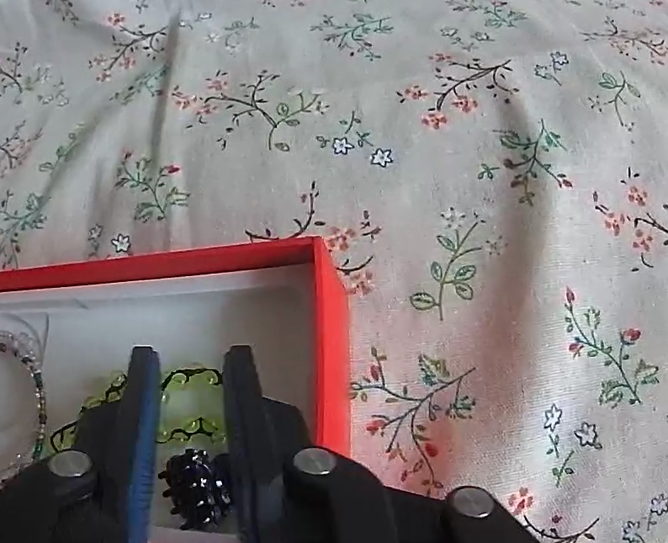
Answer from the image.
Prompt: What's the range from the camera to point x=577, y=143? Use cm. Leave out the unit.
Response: 20.8

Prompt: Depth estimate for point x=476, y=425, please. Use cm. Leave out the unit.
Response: 17.6

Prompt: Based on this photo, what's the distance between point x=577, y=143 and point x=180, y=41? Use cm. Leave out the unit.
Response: 23.2

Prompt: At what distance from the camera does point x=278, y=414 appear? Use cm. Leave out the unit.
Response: 9.5

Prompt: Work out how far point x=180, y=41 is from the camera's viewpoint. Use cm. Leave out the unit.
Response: 28.5

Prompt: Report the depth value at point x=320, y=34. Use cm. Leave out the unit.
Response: 27.4

